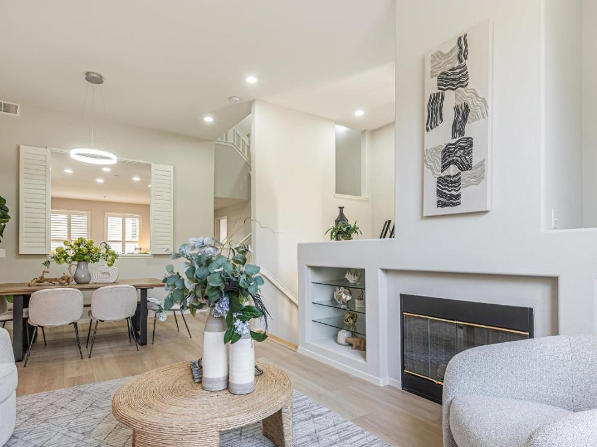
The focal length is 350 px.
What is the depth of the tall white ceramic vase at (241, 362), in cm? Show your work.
Edge pixels: (241, 338), (242, 395)
Real size ≈ 25.8 cm
Size in the image = sqrt((242 - 241)^2 + (395 - 338)^2) = 57 px
Distance = focal length * real size / size in the image = 350 * 25.8 / 57 = 158.4 cm
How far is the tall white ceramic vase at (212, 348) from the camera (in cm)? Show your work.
Edge pixels: (215, 317), (214, 391)
Real size ≈ 34.3 cm
Size in the image = sqrt((215 - 214)^2 + (391 - 317)^2) = 74 px
Distance = focal length * real size / size in the image = 350 * 34.3 / 74 = 162.2 cm
